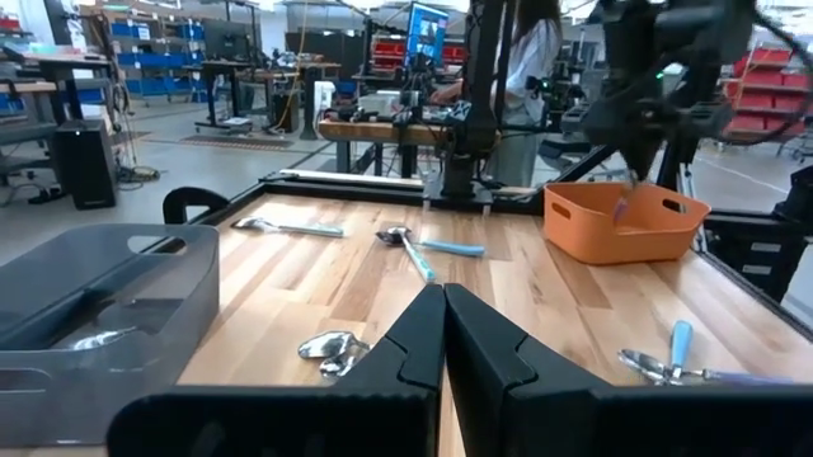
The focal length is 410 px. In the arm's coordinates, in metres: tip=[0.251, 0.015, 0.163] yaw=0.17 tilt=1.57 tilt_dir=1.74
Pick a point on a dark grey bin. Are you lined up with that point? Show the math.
Dark grey bin: at (85, 287)
Going straight down, the gripper lands: below the image
Error right in the image ~ -0.325 m
Error up in the image ~ 0.264 m
Image right, in the arm's axes = (cos(yaw), sin(yaw)) = (cos(0.17), sin(0.17)) = (0.986, 0.169)
Image up, in the arm's axes = (-sin(yaw), cos(yaw)) = (-0.169, 0.986)
Move = error right * image right + error up * image up = -0.325 * (0.986, 0.169) + 0.264 * (-0.169, 0.986) = (-0.365, 0.205) m
Goal = tip + move = (0.251, 0.015) + (-0.365, 0.205) = (-0.114, 0.220) m
Distance to move = sqrt((-0.365)**2 + 0.205**2) = 0.419 m
Lined up (within 0.02 m)? 0.419 >= 0.02, so no
